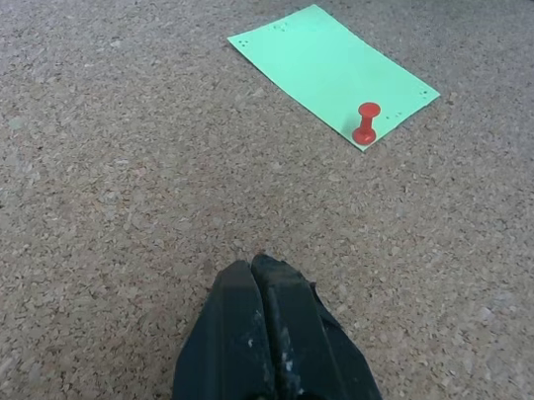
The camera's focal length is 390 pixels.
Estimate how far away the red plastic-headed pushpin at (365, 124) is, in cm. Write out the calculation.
True span ≈ 1.5 cm
Endpoints: (362, 145), (369, 101)
Span in the image = √((369 − 362)² + (145 − 101)²) = 45 px
Distance from the camera = focal length × true span / span in the image = 390 × 1.5 / 45 = 13.0 cm
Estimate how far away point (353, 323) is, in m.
0.102
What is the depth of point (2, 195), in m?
0.114
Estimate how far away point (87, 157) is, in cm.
12.3
